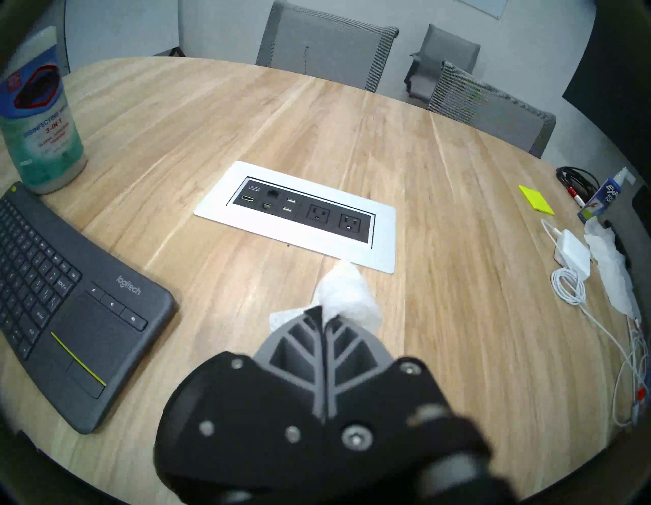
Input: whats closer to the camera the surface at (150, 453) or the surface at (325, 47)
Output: Closer: the surface at (150, 453)
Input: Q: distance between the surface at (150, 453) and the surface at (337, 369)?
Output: I get 7.3 in.
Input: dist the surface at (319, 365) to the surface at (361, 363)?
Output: I'd say 0.7 in.
